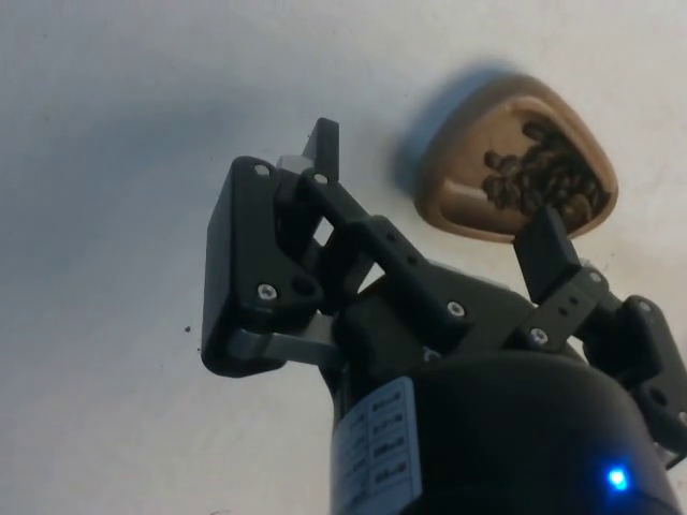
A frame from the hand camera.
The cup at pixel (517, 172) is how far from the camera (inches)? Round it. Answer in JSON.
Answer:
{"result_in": 12}
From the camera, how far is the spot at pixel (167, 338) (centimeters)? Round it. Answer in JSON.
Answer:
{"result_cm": 37}
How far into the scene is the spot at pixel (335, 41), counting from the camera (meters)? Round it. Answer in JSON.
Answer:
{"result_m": 0.27}
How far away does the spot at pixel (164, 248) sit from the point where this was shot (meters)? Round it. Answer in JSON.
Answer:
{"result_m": 0.33}
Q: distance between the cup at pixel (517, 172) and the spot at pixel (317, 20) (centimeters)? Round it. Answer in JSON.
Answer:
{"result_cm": 11}
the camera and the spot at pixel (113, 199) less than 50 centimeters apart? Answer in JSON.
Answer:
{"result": true}
